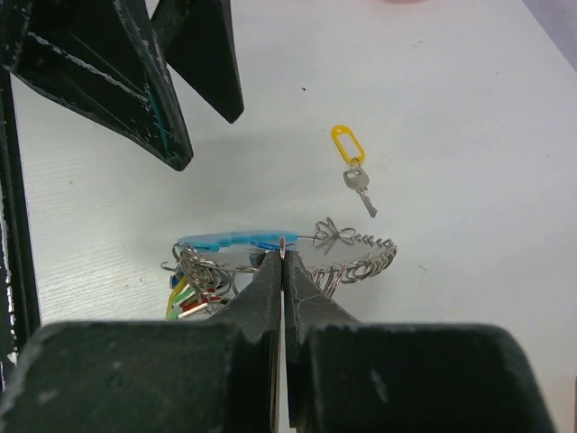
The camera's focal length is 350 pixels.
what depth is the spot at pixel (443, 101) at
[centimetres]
41.9 centimeters
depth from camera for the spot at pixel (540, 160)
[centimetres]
41.8 centimeters
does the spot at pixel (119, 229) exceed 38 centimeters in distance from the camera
no
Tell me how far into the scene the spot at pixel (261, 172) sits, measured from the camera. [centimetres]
32.5 centimeters
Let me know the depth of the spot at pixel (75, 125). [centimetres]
30.2 centimeters
